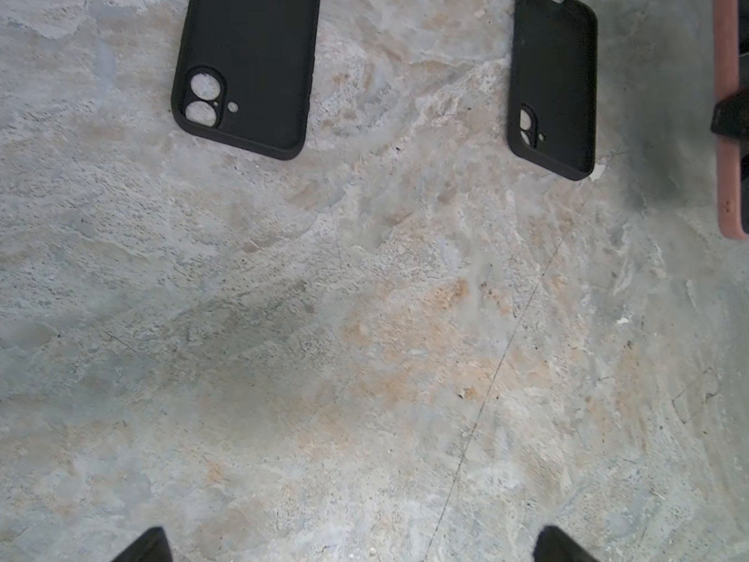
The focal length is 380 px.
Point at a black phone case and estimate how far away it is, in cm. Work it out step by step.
Pixel: (250, 23)
Edge pixels: (180, 52), (312, 68)
Span in the image = sqrt((312 - 180)^2 + (68 - 52)^2) = 133 px
Actual span: about 7.7 cm
Distance from the camera = focal length * actual span / span in the image = 380 * 7.7 / 133 = 22.0 cm
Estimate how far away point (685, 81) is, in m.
0.35
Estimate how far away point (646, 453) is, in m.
0.27
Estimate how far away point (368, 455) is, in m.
0.21
